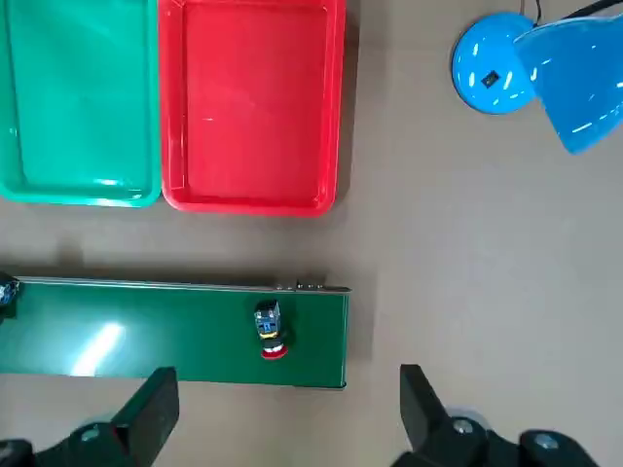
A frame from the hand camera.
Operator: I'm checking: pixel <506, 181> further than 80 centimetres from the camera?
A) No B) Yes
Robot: A
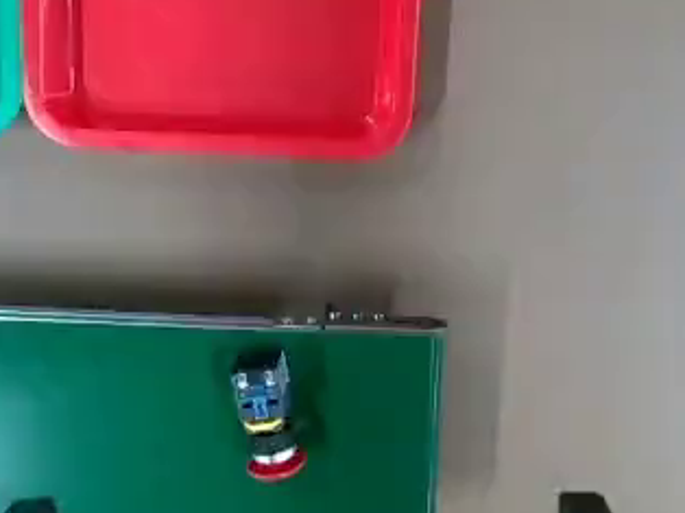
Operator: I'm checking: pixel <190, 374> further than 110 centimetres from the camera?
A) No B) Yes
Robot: A
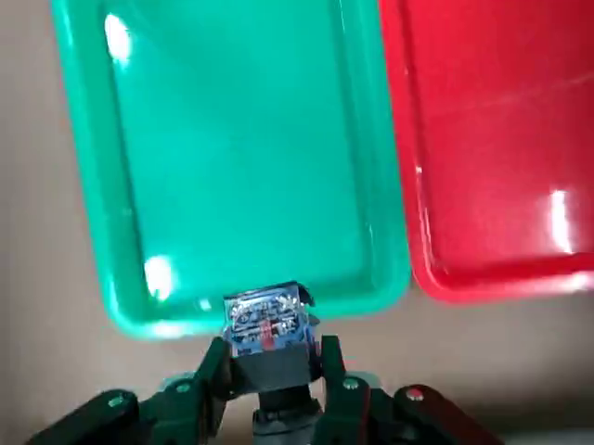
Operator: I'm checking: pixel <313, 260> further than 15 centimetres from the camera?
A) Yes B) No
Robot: A
